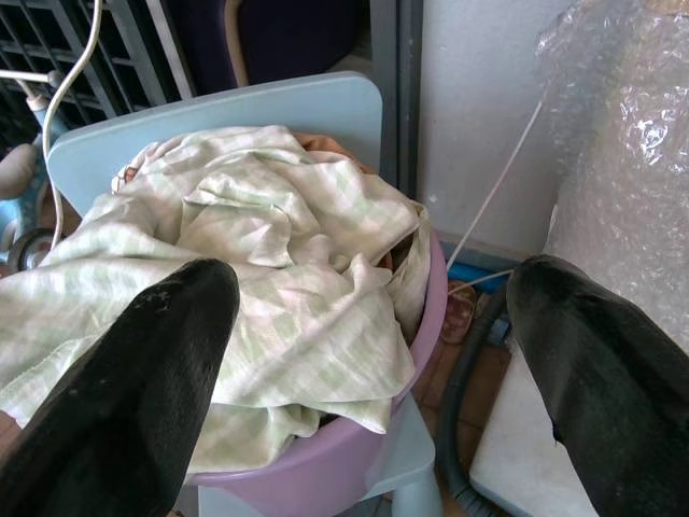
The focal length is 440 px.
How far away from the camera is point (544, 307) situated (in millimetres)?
88

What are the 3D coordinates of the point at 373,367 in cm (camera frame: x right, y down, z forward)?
(1.2, 5.9, 23.7)

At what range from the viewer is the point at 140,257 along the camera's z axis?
10.94 inches

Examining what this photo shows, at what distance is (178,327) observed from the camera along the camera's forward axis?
0.235ft

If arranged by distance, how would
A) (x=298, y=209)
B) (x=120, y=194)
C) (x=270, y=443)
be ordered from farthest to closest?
(x=120, y=194)
(x=298, y=209)
(x=270, y=443)

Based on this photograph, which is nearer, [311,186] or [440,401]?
[311,186]

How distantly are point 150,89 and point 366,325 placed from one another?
1093 millimetres

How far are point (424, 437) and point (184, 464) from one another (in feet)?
1.812

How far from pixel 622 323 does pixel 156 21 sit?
1.149 metres

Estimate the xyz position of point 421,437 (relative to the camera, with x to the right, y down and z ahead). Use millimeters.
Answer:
(94, 237, 574)

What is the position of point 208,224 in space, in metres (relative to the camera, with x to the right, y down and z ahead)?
(-0.102, -0.024, 0.312)

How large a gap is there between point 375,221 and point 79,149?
32.3cm

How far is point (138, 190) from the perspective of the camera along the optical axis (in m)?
0.377

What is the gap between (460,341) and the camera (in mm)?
951

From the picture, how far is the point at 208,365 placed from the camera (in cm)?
8.7

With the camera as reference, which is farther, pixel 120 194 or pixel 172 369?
pixel 120 194

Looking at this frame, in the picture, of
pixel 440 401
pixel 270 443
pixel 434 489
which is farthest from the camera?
pixel 440 401

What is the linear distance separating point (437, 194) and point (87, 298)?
0.824m

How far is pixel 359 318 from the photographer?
0.236 metres

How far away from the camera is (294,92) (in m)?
0.458

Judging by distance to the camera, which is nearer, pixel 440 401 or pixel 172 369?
pixel 172 369

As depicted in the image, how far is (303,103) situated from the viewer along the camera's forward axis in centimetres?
46.7

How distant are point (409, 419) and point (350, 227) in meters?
0.369
